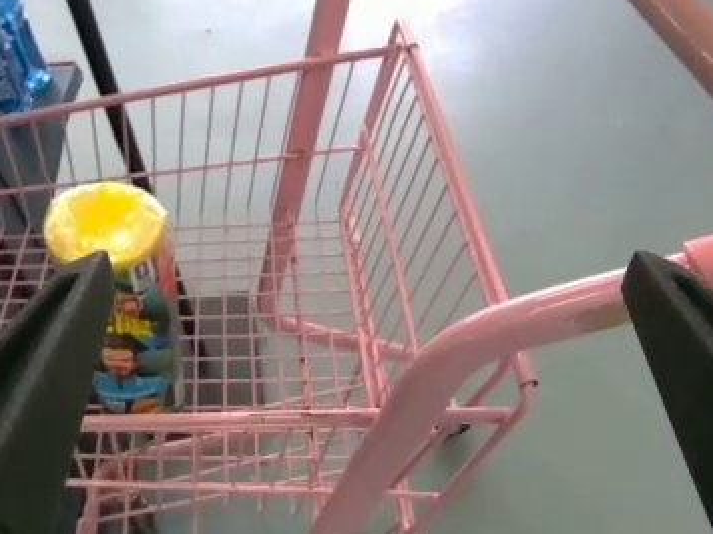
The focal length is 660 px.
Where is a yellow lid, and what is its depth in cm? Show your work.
Position in the image: (105, 215)
Edge pixels: (47, 217), (163, 230)
Size in pixels = sqrt((163 - 47)**2 + (230 - 217)**2) = 117 px
Real size ~ 6.6 cm
Distance = focal length * real size / size in pixels = 660 * 6.6 / 117 = 37.2 cm
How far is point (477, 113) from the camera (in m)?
1.804
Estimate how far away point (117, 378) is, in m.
0.457
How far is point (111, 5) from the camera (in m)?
2.289
